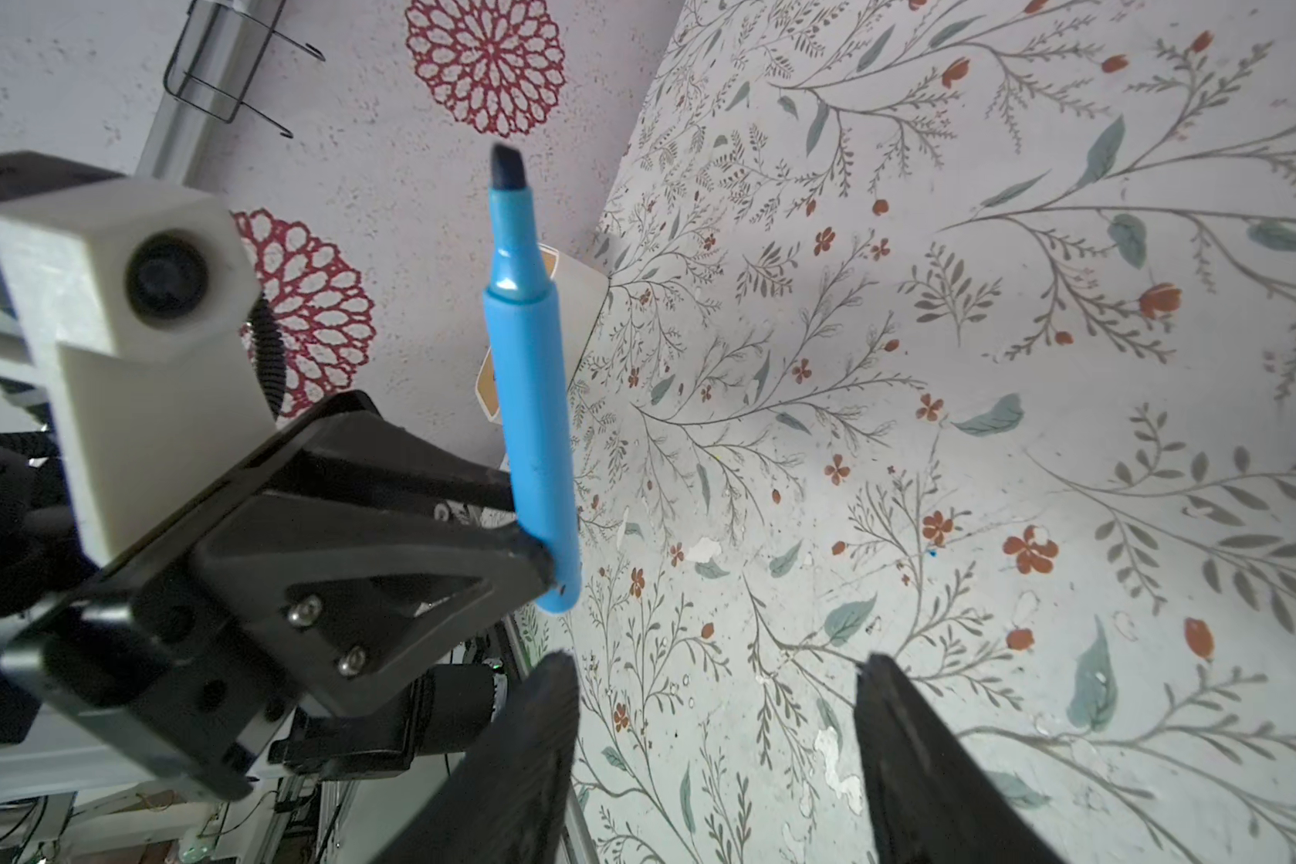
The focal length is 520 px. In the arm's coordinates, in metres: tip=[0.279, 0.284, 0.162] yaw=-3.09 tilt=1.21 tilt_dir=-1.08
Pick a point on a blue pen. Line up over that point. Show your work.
Blue pen: pixel (524, 328)
Where the gripper would land: (1031, 697)
Gap right in the picture ≈ -0.007 m
Gap up in the picture ≈ 0.057 m
Picture right, in the arm's axes = (cos(yaw), sin(yaw)) = (cos(-3.09), sin(-3.09)) = (-0.999, -0.052)
Picture up, in the arm's axes = (-sin(yaw), cos(yaw)) = (0.052, -0.999)
Move = gap right · picture right + gap up · picture up = -0.007 · (-0.999, -0.052) + 0.057 · (0.052, -0.999) = (0.010, -0.057) m
Goal = tip + move = (0.279, 0.284) + (0.010, -0.057) = (0.289, 0.227) m
Distance to move = √(0.010² + (-0.057)²) = 0.058 m
Lined up before moving (within 0.02 m)? 0.058 ≥ 0.02, so no
